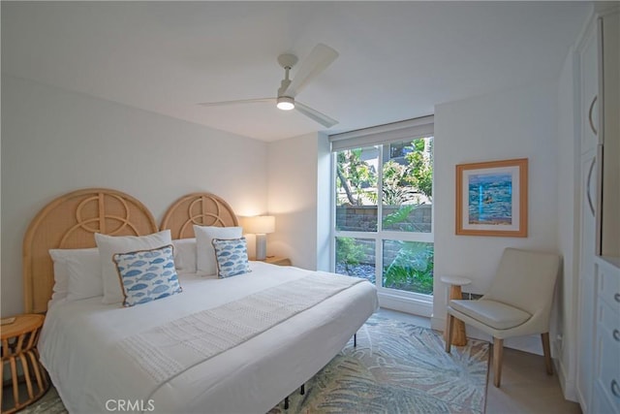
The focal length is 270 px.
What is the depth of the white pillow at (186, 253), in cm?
300.2
